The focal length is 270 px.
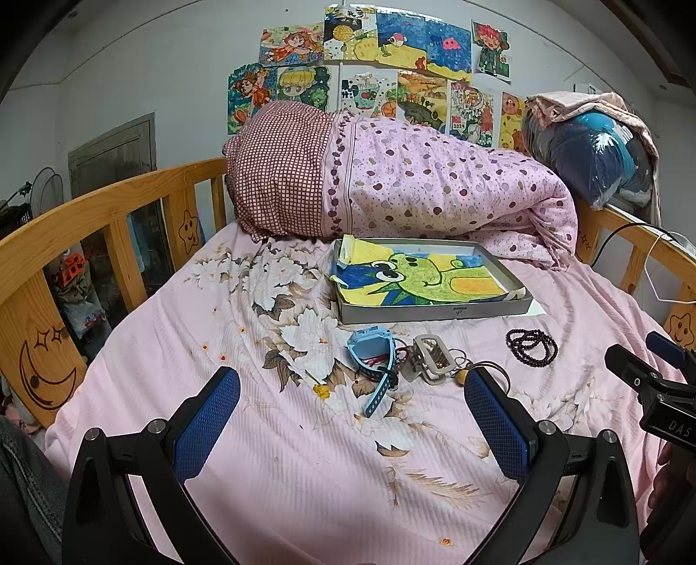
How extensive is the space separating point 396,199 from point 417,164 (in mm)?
113

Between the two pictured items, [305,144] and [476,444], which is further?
[305,144]

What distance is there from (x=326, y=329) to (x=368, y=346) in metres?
0.080

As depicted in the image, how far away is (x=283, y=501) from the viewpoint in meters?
0.165

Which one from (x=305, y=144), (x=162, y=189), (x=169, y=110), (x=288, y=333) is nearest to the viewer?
(x=288, y=333)

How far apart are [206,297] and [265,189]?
1.006ft

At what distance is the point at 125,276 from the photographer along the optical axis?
1.016 feet

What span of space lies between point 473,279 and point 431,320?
7.50 inches

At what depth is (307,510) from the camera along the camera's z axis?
16.0 centimetres

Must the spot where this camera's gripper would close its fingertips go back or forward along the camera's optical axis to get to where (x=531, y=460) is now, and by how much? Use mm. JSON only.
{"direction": "back", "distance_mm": 78}

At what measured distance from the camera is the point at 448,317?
1.308 ft

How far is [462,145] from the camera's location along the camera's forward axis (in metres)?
0.610

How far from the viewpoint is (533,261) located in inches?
23.22

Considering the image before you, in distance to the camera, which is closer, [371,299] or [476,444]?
[476,444]

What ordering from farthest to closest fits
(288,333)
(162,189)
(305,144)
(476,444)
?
(305,144) → (162,189) → (288,333) → (476,444)

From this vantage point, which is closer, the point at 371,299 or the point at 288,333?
the point at 288,333

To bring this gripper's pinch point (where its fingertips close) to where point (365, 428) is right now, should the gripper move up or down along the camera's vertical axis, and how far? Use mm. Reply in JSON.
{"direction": "down", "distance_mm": 98}

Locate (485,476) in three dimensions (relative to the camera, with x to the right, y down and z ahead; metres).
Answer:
(0.128, 0.172, 0.183)

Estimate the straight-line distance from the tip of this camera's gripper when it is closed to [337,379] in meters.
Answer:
0.175

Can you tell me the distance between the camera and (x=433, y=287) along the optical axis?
485mm

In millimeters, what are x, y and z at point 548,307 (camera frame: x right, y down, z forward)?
(398, 27, 425)

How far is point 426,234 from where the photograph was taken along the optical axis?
0.615 m

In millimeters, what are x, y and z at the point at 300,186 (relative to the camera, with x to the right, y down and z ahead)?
(-108, -238, 557)

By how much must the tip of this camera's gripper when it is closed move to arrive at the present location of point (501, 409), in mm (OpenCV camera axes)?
(52, 5, -56)

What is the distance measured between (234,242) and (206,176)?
0.681 feet

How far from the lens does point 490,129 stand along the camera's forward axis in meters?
1.081

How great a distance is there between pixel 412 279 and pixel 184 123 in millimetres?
1372
